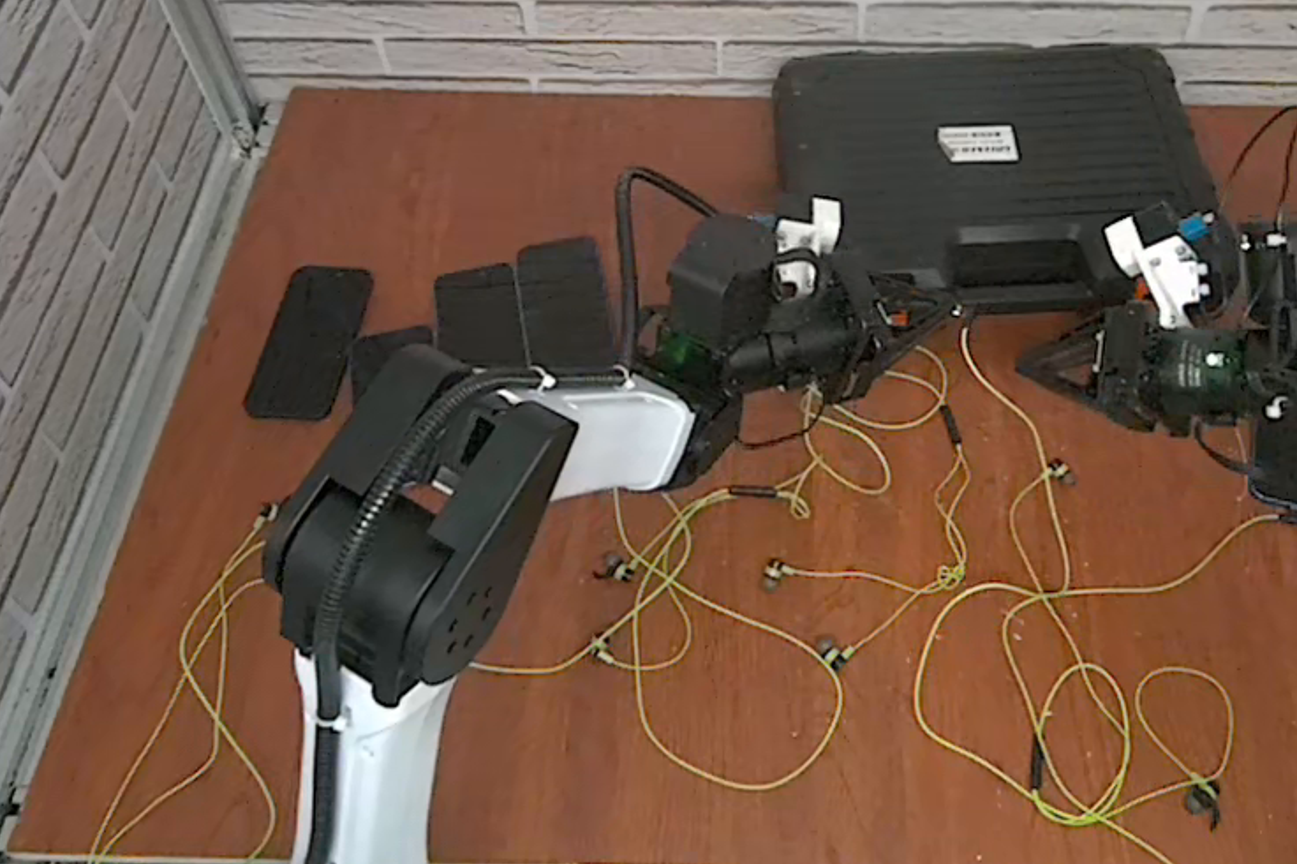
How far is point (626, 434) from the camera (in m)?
0.680
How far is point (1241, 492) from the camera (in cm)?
98.5
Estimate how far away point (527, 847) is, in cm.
82.5
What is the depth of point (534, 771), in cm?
85.3
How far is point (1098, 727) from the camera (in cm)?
87.4
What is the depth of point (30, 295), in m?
0.933
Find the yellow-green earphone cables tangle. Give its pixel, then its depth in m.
(933, 521), 0.968 m
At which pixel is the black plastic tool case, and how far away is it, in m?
(963, 170), 1.105 m
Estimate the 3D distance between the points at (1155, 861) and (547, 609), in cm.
44.3
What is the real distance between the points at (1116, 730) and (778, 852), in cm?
24.2
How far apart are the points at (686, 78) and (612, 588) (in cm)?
52.0
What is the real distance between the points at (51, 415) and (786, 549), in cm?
56.5
